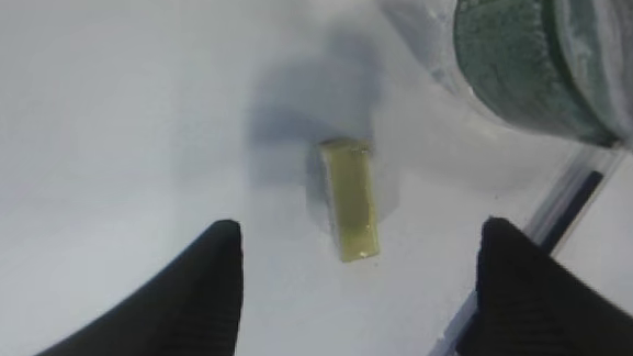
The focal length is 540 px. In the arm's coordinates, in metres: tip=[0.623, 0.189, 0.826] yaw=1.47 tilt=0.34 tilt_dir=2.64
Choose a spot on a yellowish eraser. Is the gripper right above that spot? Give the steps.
Yellowish eraser: at (352, 199)
Spot straight below the gripper: (345, 224)
Error right in the image ≈ 0.001 m
Error up in the image ≈ 0.006 m
Image right, in the arm's axes = (cos(yaw), sin(yaw)) = (cos(1.47), sin(1.47)) = (0.101, 0.995)
Image up, in the arm's axes = (-sin(yaw), cos(yaw)) = (-0.995, 0.101)
Move = error right × image right + error up × image up = 0.001 × (0.101, 0.995) + 0.006 × (-0.995, 0.101) = (-0.006, 0.002) m
New position = tip + move = (0.623, 0.189) + (-0.006, 0.002) = (0.617, 0.191) m
Length of the move = √((-0.006)² + 0.002²) = 0.006 m
Lined up (within 0.02 m)? 0.006 < 0.02, so yes
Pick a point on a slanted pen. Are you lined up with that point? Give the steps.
Slanted pen: at (550, 222)
Spot straight below the gripper: (345, 224)
Error right in the image ≈ 0.070 m
Error up in the image ≈ -0.007 m
Image right, in the arm's axes = (cos(yaw), sin(yaw)) = (cos(1.47), sin(1.47)) = (0.101, 0.995)
Image up, in the arm's axes = (-sin(yaw), cos(yaw)) = (-0.995, 0.101)
Move = error right × image right + error up × image up = 0.070 × (0.101, 0.995) + (-0.007) × (-0.995, 0.101) = (0.014, 0.069) m
New position = tip + move = (0.623, 0.189) + (0.014, 0.069) = (0.637, 0.258) m
Length of the move = √(0.014² + 0.069²) = 0.070 m
Lined up (within 0.02 m)? 0.070 ≥ 0.02, so no
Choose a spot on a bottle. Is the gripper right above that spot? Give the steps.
Bottle: at (569, 23)
Spot straight below the gripper: (345, 224)
Error right in the image ≈ 0.028 m
Error up in the image ≈ 0.048 m
Image right, in the arm's axes = (cos(yaw), sin(yaw)) = (cos(1.47), sin(1.47)) = (0.101, 0.995)
Image up, in the arm's axes = (-sin(yaw), cos(yaw)) = (-0.995, 0.101)
Move = error right × image right + error up × image up = 0.028 × (0.101, 0.995) + 0.048 × (-0.995, 0.101) = (-0.045, 0.033) m
New position = tip + move = (0.623, 0.189) + (-0.045, 0.033) = (0.578, 0.222) m
Length of the move = √((-0.045)² + 0.033²) = 0.056 m
Lined up (within 0.02 m)? 0.056 ≥ 0.02, so no
